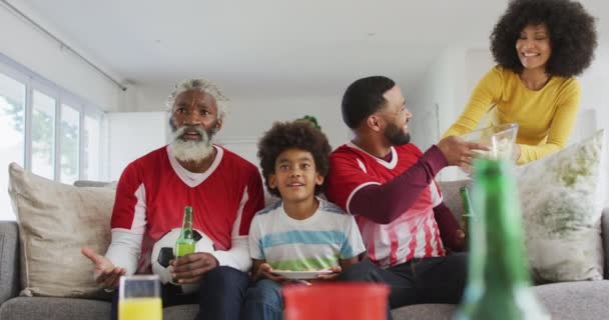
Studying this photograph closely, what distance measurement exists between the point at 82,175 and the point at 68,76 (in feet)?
4.28

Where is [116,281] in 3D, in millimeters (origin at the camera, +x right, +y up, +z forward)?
(-511, -331, 1625)

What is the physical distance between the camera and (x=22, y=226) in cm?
182

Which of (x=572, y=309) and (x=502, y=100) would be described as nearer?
(x=572, y=309)

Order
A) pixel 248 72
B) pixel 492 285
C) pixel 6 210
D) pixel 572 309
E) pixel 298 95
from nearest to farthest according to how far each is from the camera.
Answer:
pixel 492 285, pixel 572 309, pixel 6 210, pixel 248 72, pixel 298 95

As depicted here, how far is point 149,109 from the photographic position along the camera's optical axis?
9.55 m

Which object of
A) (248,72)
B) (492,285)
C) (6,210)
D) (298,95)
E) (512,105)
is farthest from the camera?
(298,95)

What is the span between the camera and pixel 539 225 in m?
1.74

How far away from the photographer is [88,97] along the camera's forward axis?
7469 millimetres

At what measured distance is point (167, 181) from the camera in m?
1.95

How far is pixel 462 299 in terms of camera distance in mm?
1623

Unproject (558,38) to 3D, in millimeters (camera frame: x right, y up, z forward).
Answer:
(1053, 505, 2479)

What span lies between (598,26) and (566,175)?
17.8 feet

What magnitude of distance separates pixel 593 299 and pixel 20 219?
64.2 inches

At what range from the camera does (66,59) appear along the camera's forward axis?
6.78 m

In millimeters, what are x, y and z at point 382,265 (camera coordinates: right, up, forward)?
(239, -325, 1839)

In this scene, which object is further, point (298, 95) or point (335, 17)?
point (298, 95)

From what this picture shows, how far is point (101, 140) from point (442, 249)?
7075mm

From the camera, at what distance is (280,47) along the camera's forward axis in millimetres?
7047

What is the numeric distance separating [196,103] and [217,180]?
0.29 meters

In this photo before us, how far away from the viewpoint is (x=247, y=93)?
9.62 m

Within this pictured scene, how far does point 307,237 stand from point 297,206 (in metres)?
0.11

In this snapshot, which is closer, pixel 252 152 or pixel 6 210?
pixel 6 210
